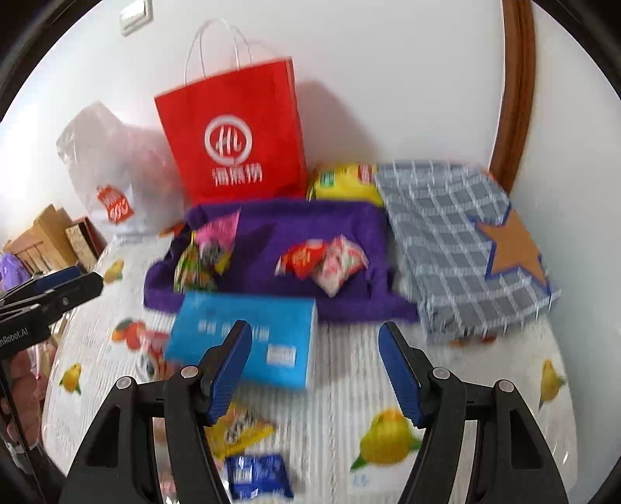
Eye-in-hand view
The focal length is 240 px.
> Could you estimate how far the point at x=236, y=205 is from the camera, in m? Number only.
0.409
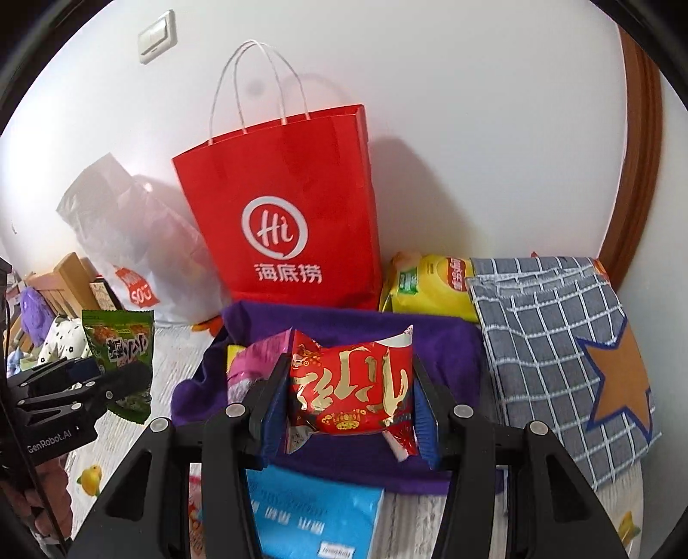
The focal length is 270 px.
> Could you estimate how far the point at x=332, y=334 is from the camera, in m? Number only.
0.357
